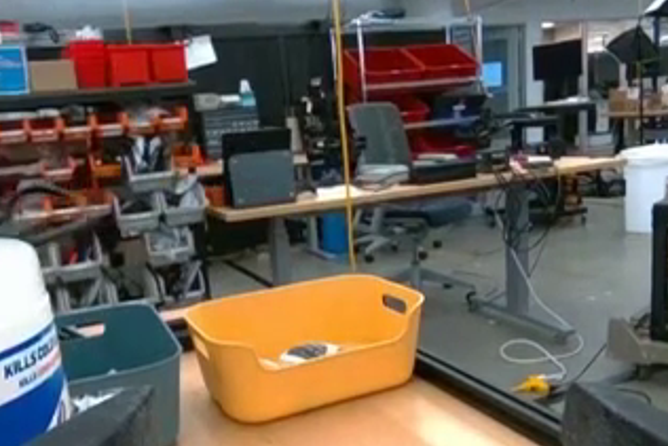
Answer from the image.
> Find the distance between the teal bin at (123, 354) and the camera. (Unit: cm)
67.9 centimeters
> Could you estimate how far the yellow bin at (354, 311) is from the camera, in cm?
70.6 centimeters
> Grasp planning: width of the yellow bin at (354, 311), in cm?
19.3 centimeters
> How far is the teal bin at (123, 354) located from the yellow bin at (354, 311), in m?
0.236 meters
